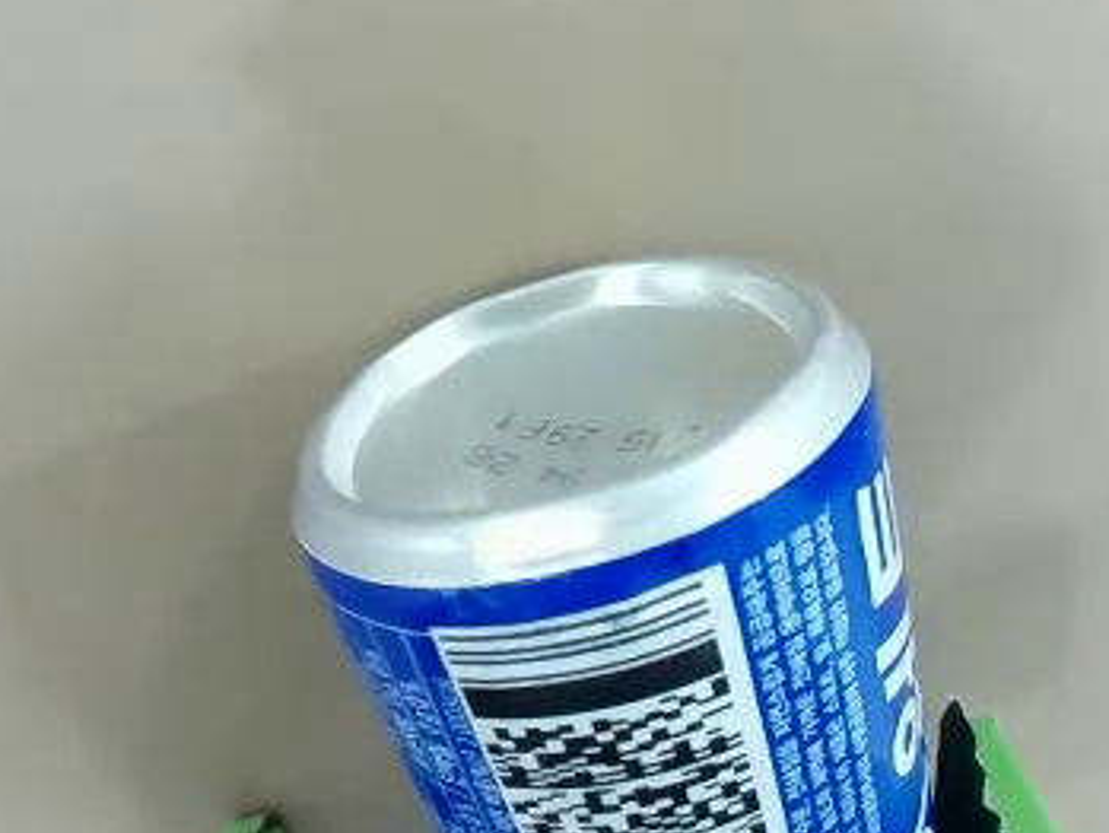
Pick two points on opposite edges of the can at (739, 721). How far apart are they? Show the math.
Actual size ≈ 4.6 cm
Edge pixels: (407, 769), (920, 696)
Apparent size = √((920 − 407)² + (769 − 696)²) = 518 px
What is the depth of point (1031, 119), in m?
0.123
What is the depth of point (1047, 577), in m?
0.154
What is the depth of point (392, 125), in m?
0.109
